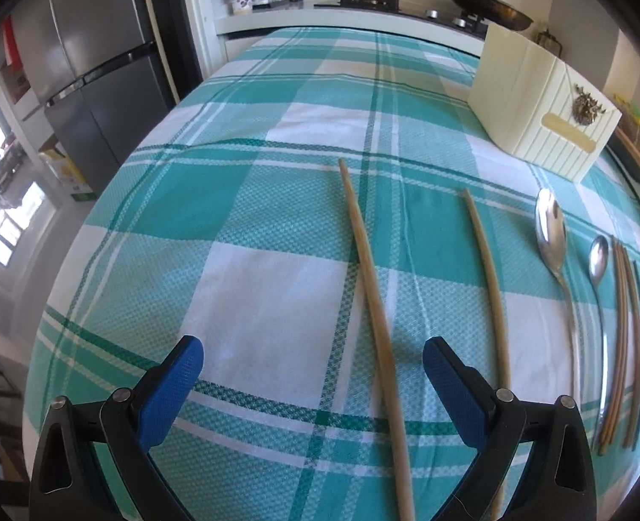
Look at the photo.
<question>Estimate the distance from the camera to point 425,334. Use a full sentence.</question>
<answer>The depth of point 425,334 is 11.9 cm.</answer>
<question>Estimate the distance from the camera to point 314,284. Use a full sentence.</question>
<answer>The depth of point 314,284 is 13.3 cm.</answer>
<question>Estimate the distance from the camera to point 475,323. Use a full sentence.</question>
<answer>The depth of point 475,323 is 12.1 cm.</answer>
<question>Estimate the distance from the camera to point 527,270. Use a full sentence.</question>
<answer>The depth of point 527,270 is 13.7 cm.</answer>
